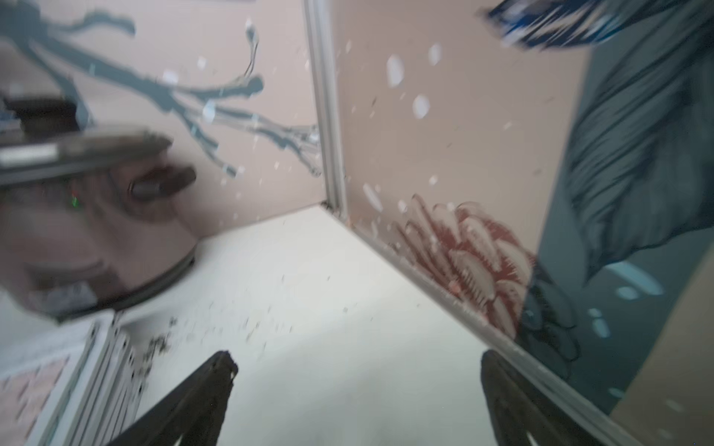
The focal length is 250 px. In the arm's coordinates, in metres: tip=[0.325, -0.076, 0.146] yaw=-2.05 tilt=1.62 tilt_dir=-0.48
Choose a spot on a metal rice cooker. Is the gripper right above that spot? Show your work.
Metal rice cooker: at (77, 231)
Going straight down, the gripper lands: below the image
Error right in the image ≈ -0.281 m
Error up in the image ≈ 0.154 m
Image right, in the arm's axes = (cos(yaw), sin(yaw)) = (cos(-2.05), sin(-2.05)) = (-0.461, -0.887)
Image up, in the arm's axes = (-sin(yaw), cos(yaw)) = (0.887, -0.461)
Move = error right × image right + error up × image up = -0.281 × (-0.461, -0.887) + 0.154 × (0.887, -0.461) = (0.266, 0.178) m
Goal = tip + move = (0.325, -0.076) + (0.266, 0.178) = (0.591, 0.102) m
Length of the move = √(0.266² + 0.178²) = 0.320 m
Lined up (within 0.02 m)? 0.320 ≥ 0.02, so no
